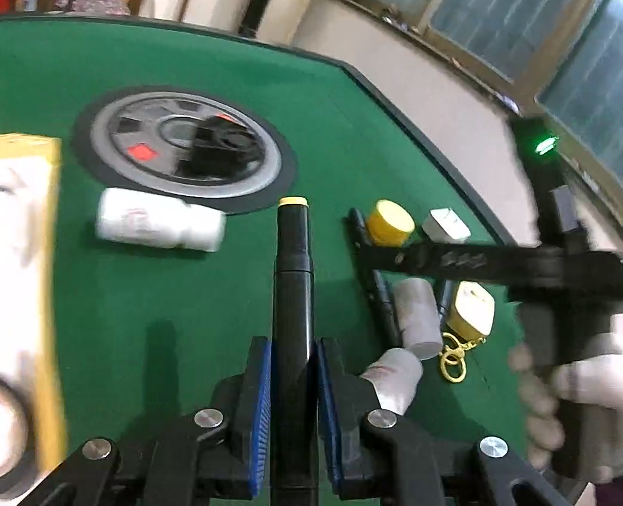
Need the farther of the spot at pixel (384, 262) and the spot at pixel (109, 32) from the camera. Reply in plain English.
The spot at pixel (109, 32), it's more distant.
Need the farther of the spot at pixel (252, 286) and the spot at pixel (234, 149) from the camera. Reply in plain English.
The spot at pixel (234, 149), it's more distant.
Need the farther of the spot at pixel (542, 392) and the spot at pixel (372, 402) from the camera. Reply in plain English.
The spot at pixel (542, 392), it's more distant.
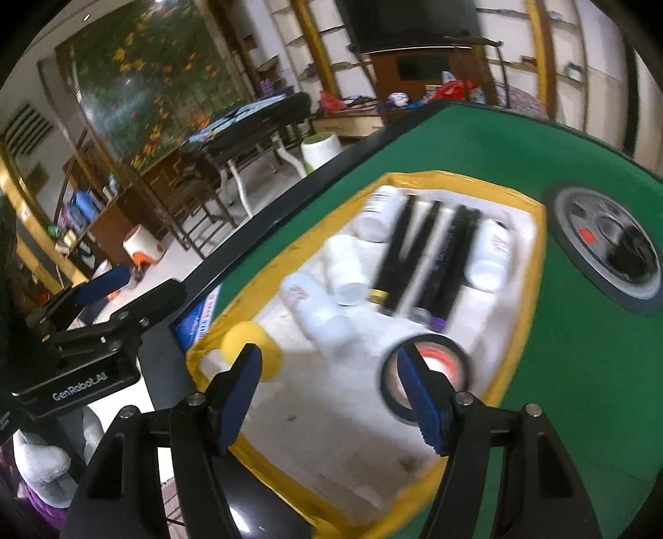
Need the farther of the spot at pixel (266, 261) and the spot at pixel (460, 213) from the camera. Reply in plain English.
The spot at pixel (266, 261), it's more distant.
Need the farther of the spot at pixel (378, 342) and the spot at pixel (231, 145) from the camera. Reply in plain English.
The spot at pixel (231, 145), it's more distant.
Need the farther of the spot at pixel (307, 173) and the spot at pixel (270, 166) from the camera. Reply in plain English.
The spot at pixel (270, 166), it's more distant.
